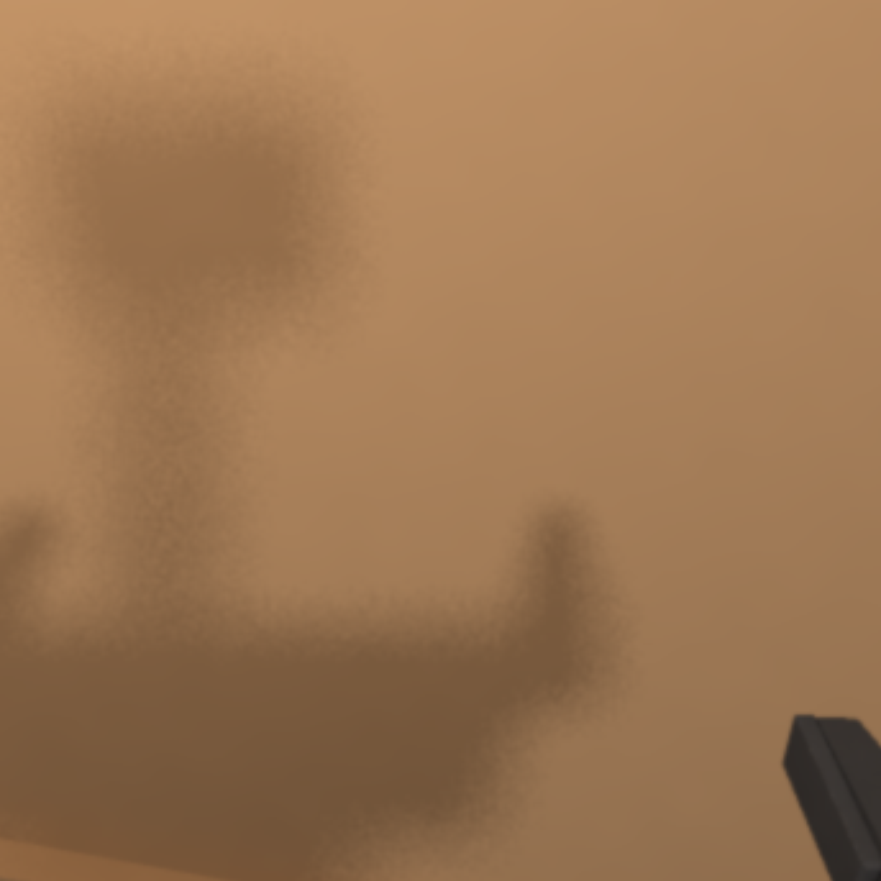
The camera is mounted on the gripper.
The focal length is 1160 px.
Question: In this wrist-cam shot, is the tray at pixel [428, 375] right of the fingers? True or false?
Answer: True

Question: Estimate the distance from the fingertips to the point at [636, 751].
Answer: 17.3 centimeters

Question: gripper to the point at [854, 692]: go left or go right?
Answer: Right

